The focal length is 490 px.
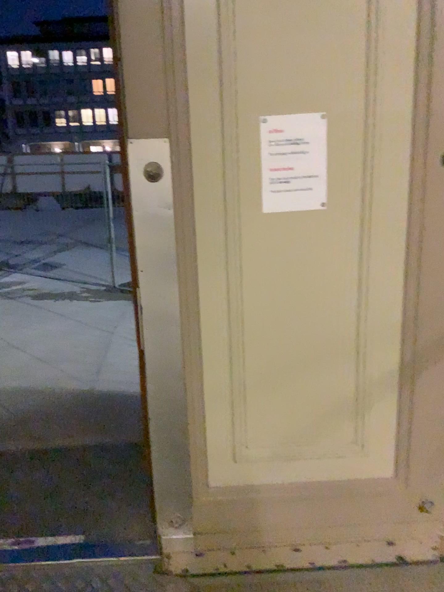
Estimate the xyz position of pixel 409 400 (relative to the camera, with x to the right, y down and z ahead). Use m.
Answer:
(0.67, 0.40, 1.76)

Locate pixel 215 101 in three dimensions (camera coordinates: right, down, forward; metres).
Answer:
(-0.02, -0.58, 1.51)

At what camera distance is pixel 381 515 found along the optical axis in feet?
6.11

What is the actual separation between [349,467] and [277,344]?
556 mm

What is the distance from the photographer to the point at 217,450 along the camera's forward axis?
179 centimetres

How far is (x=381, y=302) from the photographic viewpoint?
5.50 feet

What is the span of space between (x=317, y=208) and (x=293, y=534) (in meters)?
1.23

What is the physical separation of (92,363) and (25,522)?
6.83 feet

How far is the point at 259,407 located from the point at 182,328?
404mm

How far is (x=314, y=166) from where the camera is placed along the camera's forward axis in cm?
157

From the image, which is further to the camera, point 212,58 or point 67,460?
point 67,460

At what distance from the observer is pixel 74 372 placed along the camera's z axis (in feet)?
13.0

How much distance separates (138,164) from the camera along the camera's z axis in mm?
1545

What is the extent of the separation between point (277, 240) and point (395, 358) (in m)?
0.59

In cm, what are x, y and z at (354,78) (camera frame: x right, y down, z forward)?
(41, -65, 151)

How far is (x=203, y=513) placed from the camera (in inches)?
72.6

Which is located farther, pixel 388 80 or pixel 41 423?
pixel 41 423

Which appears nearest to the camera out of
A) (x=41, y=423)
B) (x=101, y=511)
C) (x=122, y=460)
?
(x=101, y=511)

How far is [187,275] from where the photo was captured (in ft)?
5.35

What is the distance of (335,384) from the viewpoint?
1752 millimetres

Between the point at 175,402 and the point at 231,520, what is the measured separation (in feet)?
1.73

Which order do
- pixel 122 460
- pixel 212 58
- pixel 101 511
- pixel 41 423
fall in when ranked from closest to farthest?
pixel 212 58
pixel 101 511
pixel 122 460
pixel 41 423
